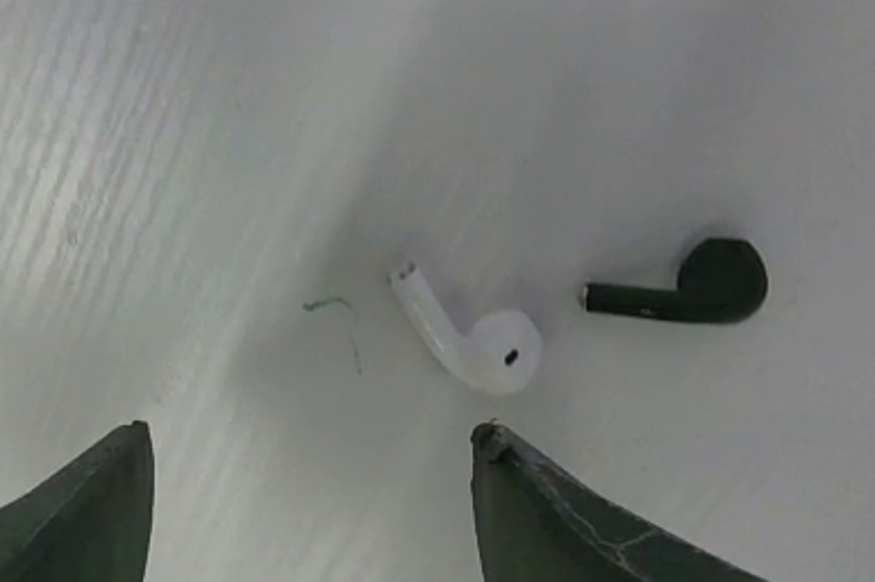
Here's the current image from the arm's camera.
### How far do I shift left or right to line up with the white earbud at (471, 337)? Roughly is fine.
It comes to 3 cm right.

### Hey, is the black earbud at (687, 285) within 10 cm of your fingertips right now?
Yep.

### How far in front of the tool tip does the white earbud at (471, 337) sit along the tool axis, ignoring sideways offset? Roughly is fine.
3 cm ahead.

